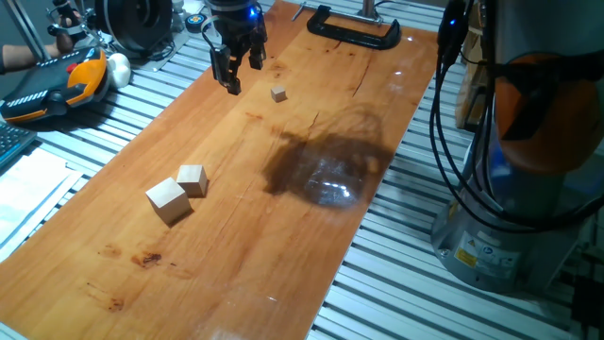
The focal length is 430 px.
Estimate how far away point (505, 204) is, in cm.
66.1
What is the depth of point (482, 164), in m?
0.69
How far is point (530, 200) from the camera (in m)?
0.65
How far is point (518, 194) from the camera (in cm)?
65.7
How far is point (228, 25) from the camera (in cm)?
72.0
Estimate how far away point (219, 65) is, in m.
0.75
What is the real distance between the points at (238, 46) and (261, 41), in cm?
8.9
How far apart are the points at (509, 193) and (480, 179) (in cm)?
4.6
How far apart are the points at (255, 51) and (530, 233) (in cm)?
57.8
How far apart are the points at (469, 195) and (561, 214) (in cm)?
13.4
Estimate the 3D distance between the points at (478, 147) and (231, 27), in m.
0.46
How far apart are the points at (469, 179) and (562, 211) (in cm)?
14.1
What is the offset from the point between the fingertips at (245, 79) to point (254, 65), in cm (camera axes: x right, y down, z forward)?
1.4, -3.3, 2.4
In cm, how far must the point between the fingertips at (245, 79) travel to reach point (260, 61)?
4.7
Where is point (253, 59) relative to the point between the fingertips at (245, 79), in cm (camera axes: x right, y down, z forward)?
1.3, -4.4, 1.3
